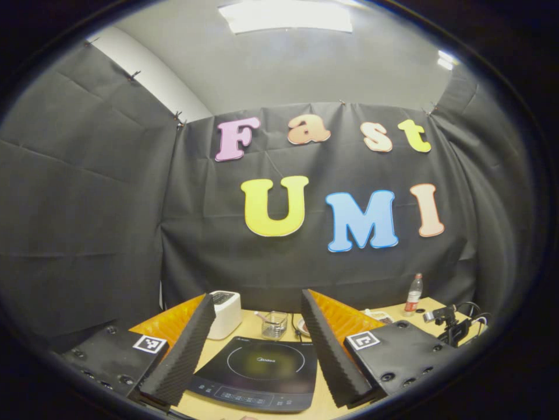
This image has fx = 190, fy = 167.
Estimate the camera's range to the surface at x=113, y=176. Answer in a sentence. The surface at x=113, y=176 lies at roughly 64.9 centimeters from the camera.
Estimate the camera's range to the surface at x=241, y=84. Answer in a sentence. The surface at x=241, y=84 lies at roughly 200.1 centimeters from the camera.
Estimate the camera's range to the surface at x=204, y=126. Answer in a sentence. The surface at x=204, y=126 lies at roughly 119.9 centimeters from the camera.
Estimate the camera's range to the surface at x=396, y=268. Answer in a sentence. The surface at x=396, y=268 lies at roughly 79.0 centimeters from the camera.
